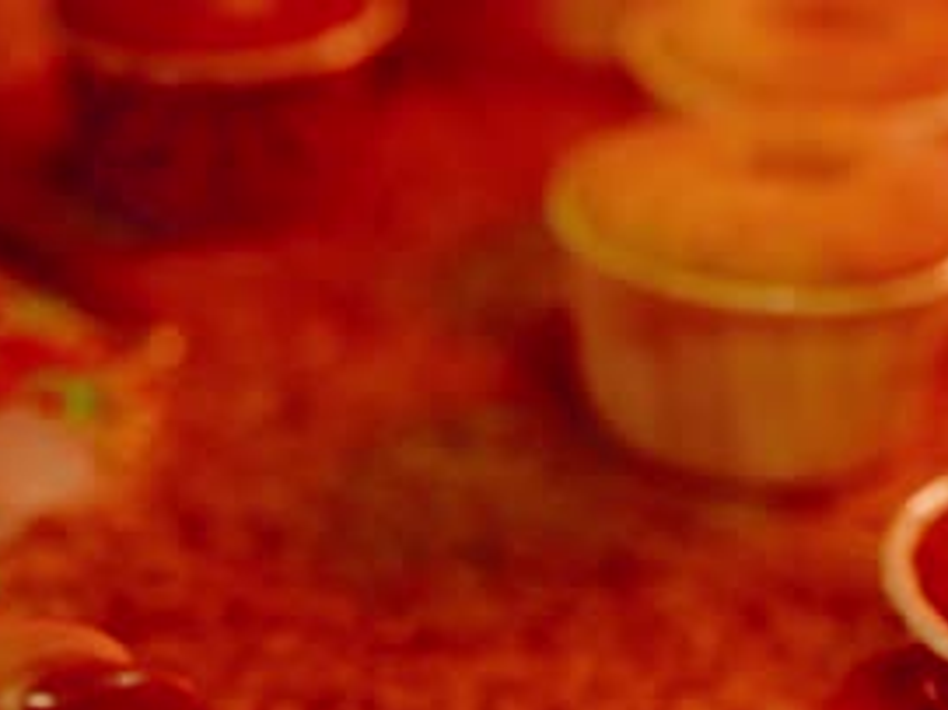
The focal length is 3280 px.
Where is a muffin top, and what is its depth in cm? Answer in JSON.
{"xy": [771, 204], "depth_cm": 47.9}
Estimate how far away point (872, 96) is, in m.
0.545
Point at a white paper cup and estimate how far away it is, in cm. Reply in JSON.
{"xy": [757, 355], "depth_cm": 47.9}
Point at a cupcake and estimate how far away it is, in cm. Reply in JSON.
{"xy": [764, 292], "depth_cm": 47.3}
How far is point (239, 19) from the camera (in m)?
0.559
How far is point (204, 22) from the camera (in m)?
0.557
